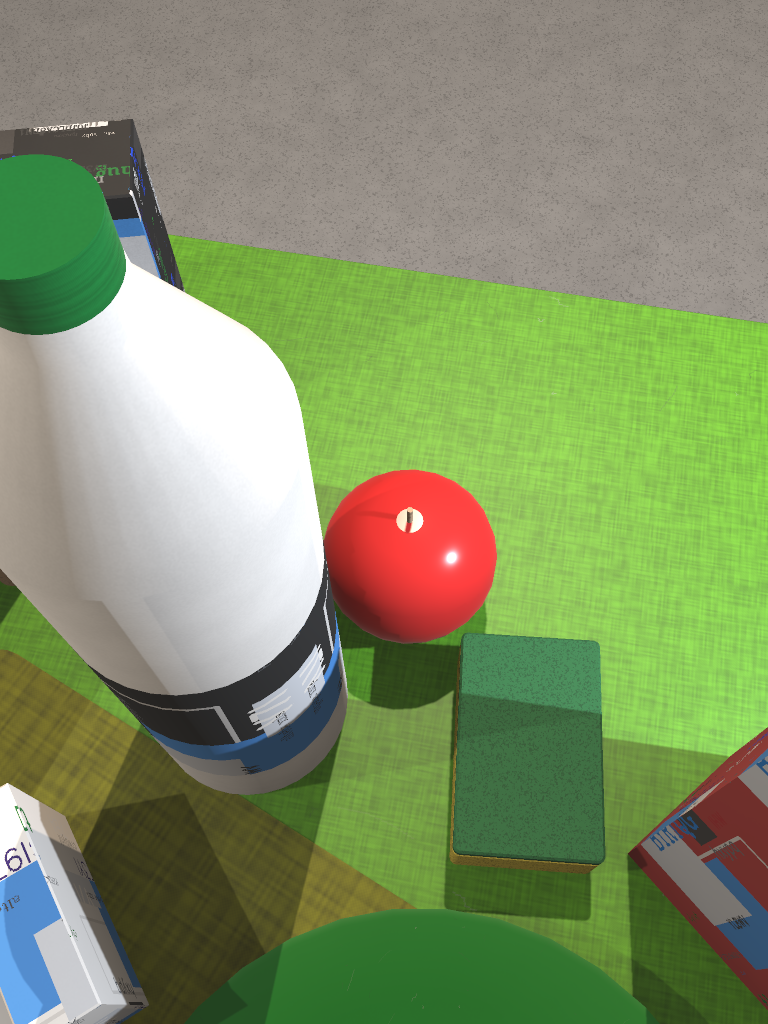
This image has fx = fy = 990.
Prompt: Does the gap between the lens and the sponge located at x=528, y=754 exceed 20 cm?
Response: yes

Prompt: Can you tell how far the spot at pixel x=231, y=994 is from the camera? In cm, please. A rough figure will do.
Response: In camera coordinates, the spot at pixel x=231, y=994 has a depth of 38 cm.

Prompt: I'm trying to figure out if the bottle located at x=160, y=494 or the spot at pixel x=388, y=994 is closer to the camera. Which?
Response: In the depth comparison of the bottle located at x=160, y=494 and the spot at pixel x=388, y=994, the closer one is the bottle located at x=160, y=494.

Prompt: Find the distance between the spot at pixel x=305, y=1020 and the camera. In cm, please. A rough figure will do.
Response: In camera coordinates, the spot at pixel x=305, y=1020 has a depth of 39 cm.

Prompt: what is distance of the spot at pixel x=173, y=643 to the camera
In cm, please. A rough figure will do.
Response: The photo places the spot at pixel x=173, y=643 at a depth of 26 cm.

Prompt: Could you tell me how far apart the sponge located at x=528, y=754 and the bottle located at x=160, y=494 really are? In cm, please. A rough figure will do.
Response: distance from the sponge located at x=528, y=754 to the bottle located at x=160, y=494 is roughly 24 cm

